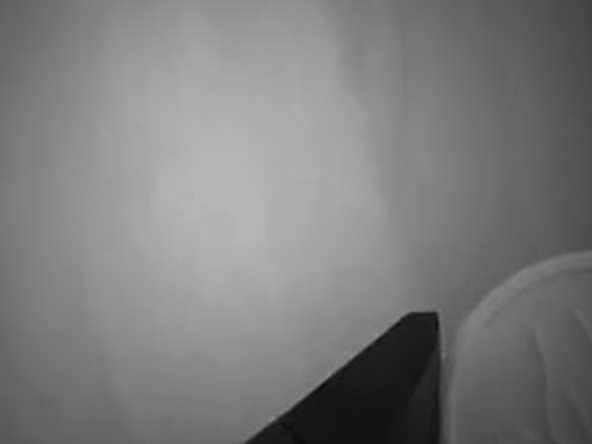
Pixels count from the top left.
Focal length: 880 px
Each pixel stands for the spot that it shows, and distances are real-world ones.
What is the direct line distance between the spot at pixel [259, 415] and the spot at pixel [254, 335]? Around 0.016 metres.
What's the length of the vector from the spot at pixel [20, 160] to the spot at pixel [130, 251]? Around 0.028 metres, point to point.
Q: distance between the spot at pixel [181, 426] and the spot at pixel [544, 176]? Estimated: 0.089 metres.
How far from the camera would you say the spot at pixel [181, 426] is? 0.181 metres.
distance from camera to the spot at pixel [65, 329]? Maybe 0.185 metres.
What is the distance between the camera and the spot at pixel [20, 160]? 0.190 metres, roughly.
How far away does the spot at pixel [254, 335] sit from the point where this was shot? Roughly 0.182 metres from the viewpoint.
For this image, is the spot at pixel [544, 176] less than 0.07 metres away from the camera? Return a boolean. False
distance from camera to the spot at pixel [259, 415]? Looks like 0.181 metres.
